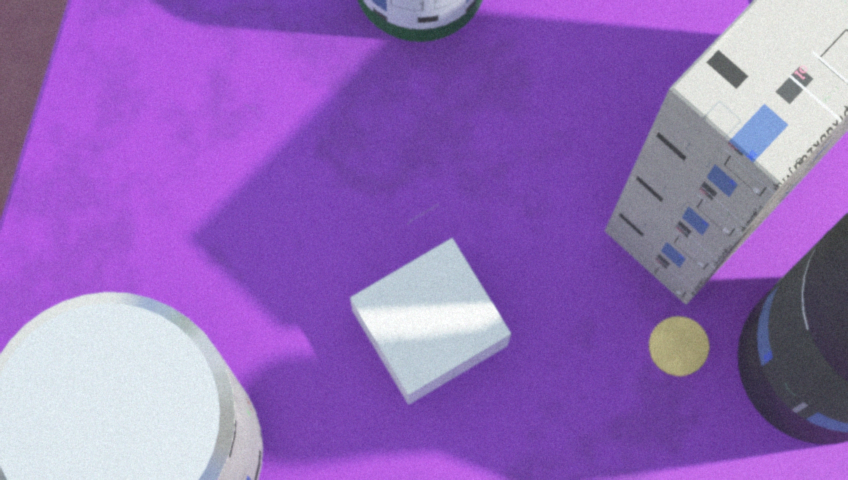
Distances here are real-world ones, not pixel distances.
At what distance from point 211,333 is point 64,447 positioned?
12.5cm

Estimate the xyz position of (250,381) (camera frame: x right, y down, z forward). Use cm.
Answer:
(-6.0, 4.9, 65.7)

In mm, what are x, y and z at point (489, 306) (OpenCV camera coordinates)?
(22, 22, 636)

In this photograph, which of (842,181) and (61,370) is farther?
(842,181)

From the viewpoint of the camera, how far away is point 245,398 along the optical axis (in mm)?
608

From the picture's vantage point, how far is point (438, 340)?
0.63m

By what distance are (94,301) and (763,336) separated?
0.704 ft

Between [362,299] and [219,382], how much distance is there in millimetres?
99

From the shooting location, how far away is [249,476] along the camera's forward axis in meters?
0.61

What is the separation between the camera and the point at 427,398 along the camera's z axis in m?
0.66

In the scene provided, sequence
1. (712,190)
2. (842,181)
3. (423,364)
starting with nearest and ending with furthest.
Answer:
1. (712,190)
2. (423,364)
3. (842,181)

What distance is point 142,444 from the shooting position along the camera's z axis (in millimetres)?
542

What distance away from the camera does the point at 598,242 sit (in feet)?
2.19

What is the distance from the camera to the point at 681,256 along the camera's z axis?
61.7 cm

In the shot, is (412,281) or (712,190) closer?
(712,190)

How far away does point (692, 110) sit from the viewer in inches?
19.54

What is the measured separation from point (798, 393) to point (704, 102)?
0.14m
